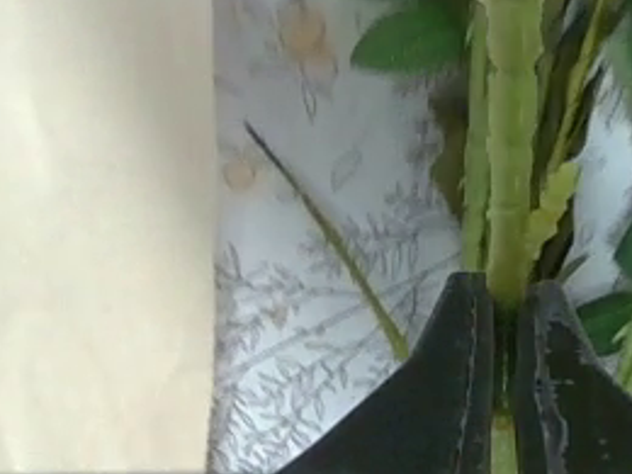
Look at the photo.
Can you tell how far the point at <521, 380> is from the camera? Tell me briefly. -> I'd estimate 105 mm.
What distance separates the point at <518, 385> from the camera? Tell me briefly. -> Looks like 105 mm.
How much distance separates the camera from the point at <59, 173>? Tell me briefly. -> Roughly 309 mm.
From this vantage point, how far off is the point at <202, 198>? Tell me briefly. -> Close to 305 mm.
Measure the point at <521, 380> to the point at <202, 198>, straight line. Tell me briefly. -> roughly 207 mm
